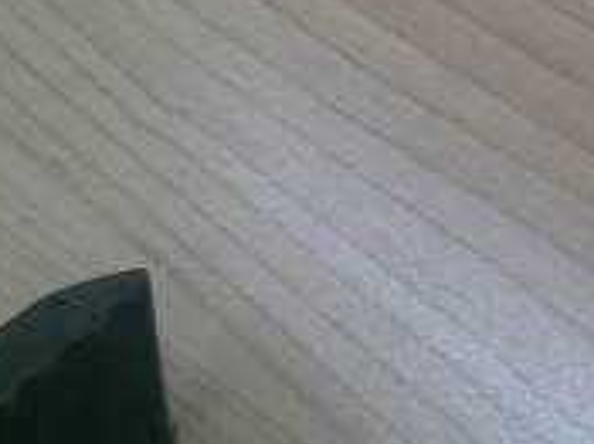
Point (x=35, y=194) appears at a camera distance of 0.125m.
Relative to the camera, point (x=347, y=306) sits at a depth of 0.105m.
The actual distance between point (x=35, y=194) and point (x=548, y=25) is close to 0.087m.
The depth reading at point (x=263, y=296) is 0.109m.
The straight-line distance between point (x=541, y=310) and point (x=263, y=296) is 0.040m.
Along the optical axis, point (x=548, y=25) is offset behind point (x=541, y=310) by 0.024m.
